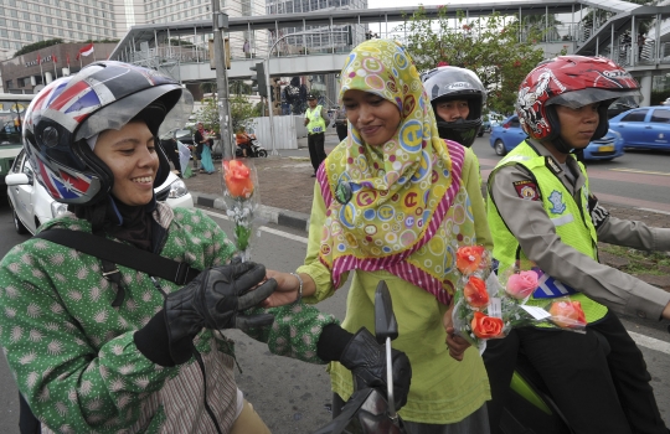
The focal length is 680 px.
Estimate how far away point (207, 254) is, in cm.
166.7
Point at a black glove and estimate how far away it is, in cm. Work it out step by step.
Position in the image: (217, 301)
Opposite edges: (166, 323), (273, 279)
Size in the image = √((273 − 166)² + (323 − 279)²) = 116 px
Physical size ≈ 22.0 cm
Distance from the camera = focal length × physical size ÷ size in the image = 680 × 22.0 ÷ 116 = 129.0 cm
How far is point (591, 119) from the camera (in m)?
1.82
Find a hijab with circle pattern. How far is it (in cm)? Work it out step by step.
Position in the image: (395, 184)
Opposite edges: (380, 40), (407, 280)
Size in the image = √((407 − 380)² + (280 − 40)²) = 242 px
Physical size ≈ 60.0 cm
Distance from the camera = focal length × physical size ÷ size in the image = 680 × 60.0 ÷ 242 = 168.6 cm
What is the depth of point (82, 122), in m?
1.42
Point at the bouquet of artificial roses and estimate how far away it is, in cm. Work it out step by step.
Position in the image: (241, 201)
Opposite edges: (237, 160), (245, 261)
Size in the image = √((245 − 237)² + (261 − 160)²) = 101 px
Physical size ≈ 22.2 cm
Distance from the camera = focal length × physical size ÷ size in the image = 680 × 22.2 ÷ 101 = 149.5 cm
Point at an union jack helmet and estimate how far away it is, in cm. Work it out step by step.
Position in the image: (93, 117)
Opposite edges: (32, 165), (171, 78)
Size in the image = √((171 − 32)² + (165 − 78)²) = 164 px
Physical size ≈ 34.7 cm
Distance from the camera = focal length × physical size ÷ size in the image = 680 × 34.7 ÷ 164 = 143.9 cm
